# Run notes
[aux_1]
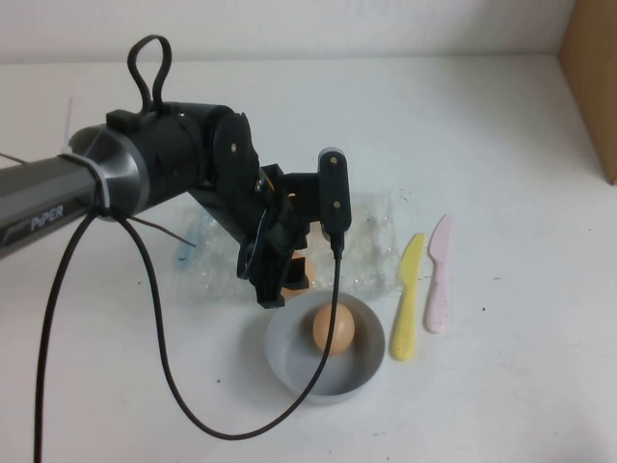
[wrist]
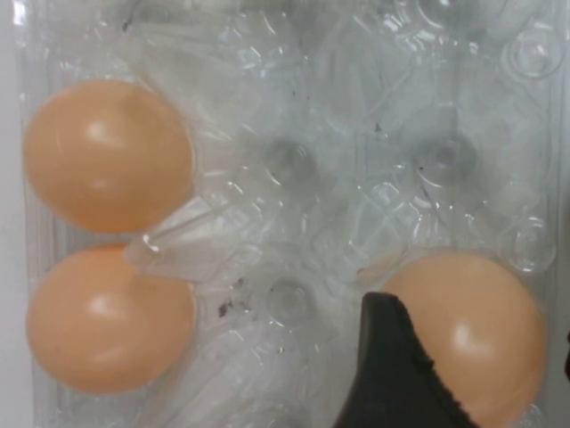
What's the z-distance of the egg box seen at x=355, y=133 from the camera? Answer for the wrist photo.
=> 16.3 cm
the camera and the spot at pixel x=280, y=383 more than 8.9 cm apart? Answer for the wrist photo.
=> yep
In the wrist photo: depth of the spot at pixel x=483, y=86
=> 15.7 cm
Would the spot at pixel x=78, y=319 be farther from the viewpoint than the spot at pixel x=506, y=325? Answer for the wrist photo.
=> yep
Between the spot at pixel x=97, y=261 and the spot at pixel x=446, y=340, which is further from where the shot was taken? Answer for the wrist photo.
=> the spot at pixel x=97, y=261
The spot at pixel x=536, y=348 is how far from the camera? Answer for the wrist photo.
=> 12.6 cm
